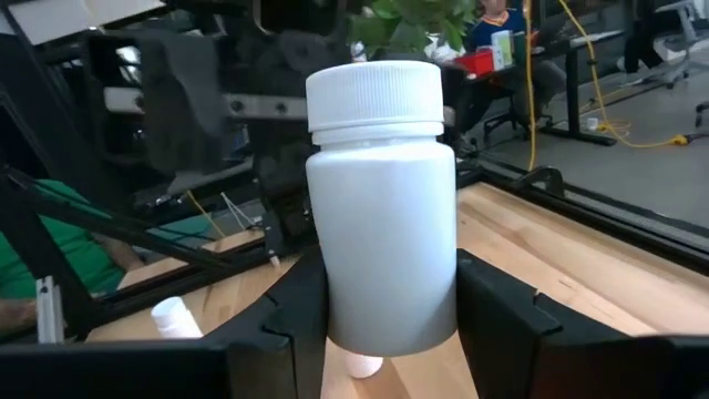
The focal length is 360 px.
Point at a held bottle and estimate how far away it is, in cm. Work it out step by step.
Pixel: (381, 222)
Opposite edges: (373, 62), (394, 355)
Size in pixels = sqrt((394 - 373)^2 + (355 - 62)^2) = 294 px
Real size: about 6.9 cm
Depth = focal length * real size / size in pixels = 360 * 6.9 / 294 = 8.4 cm
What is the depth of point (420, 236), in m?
0.083
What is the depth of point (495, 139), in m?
3.614
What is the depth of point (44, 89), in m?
1.849
